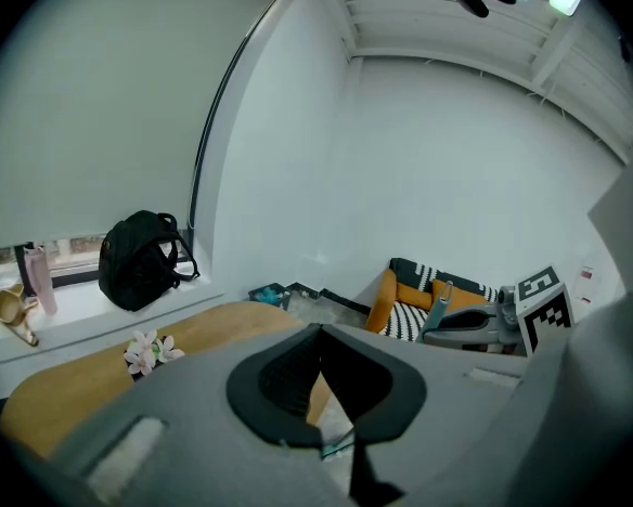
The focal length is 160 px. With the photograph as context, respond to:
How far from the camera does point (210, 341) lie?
0.41 metres

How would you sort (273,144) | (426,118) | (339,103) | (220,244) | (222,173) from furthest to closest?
1. (339,103)
2. (426,118)
3. (273,144)
4. (220,244)
5. (222,173)

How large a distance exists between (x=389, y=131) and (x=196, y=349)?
188.7 centimetres

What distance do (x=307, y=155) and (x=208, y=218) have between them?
871 millimetres

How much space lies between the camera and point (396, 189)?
4.174 ft

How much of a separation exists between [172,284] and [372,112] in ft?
6.57

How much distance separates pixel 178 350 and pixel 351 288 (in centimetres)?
148.2

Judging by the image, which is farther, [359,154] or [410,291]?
[359,154]

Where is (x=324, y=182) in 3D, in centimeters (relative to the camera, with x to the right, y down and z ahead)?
(8.1, -70.6, 154.1)

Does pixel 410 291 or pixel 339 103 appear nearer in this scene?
pixel 410 291

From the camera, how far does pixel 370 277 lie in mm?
1485

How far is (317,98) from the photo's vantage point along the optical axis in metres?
0.98

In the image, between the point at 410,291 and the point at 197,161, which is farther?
the point at 410,291

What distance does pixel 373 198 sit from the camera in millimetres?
1364

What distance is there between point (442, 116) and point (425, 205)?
0.88m

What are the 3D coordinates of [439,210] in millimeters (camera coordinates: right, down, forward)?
(1026, -348, 1152)

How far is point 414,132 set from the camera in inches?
43.55

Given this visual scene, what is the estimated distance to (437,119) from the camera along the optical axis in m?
0.99

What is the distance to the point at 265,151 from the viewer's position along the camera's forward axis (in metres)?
0.81

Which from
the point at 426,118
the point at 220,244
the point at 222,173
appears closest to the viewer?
the point at 222,173

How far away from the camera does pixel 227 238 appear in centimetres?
80.7

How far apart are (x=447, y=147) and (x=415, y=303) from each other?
132.9 centimetres

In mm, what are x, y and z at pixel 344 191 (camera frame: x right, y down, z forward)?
(259, -583, 1458)
